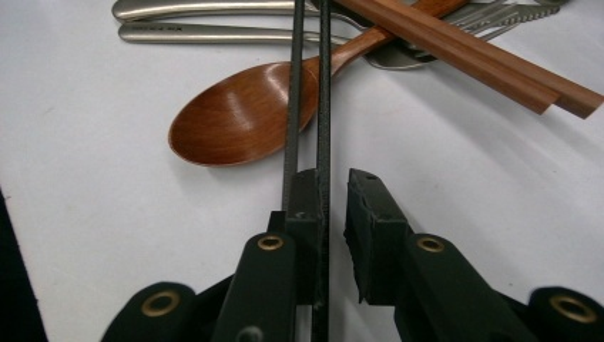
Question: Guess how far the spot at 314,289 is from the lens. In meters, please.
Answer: Approx. 0.073 m.

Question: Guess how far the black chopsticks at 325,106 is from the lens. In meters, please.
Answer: Approx. 0.112 m.

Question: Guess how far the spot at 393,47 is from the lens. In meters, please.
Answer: Approx. 0.147 m.

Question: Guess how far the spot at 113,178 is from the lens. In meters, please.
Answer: Approx. 0.135 m.

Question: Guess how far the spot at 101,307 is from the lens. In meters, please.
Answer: Approx. 0.114 m.

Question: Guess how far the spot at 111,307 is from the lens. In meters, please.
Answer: Approx. 0.114 m.

